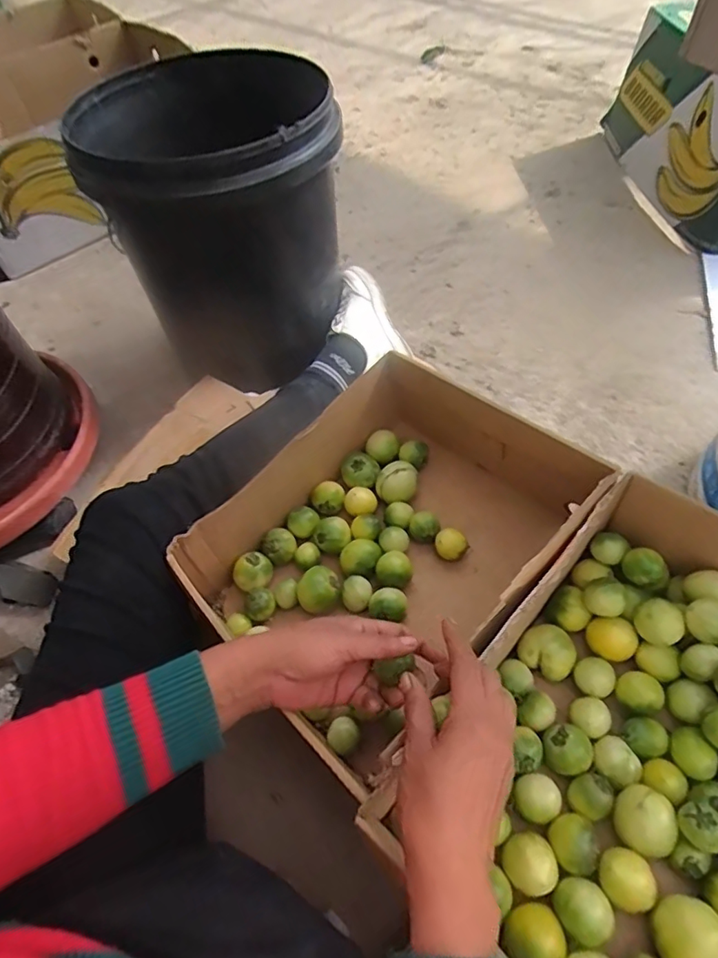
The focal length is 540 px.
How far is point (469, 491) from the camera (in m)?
0.456
